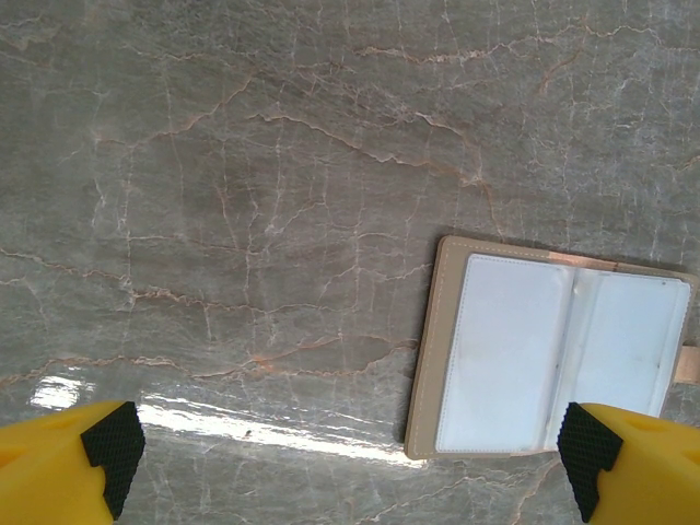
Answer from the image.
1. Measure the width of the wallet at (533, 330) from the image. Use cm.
My estimate is 9.9 cm.
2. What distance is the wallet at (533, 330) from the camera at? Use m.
That's 0.204 m.
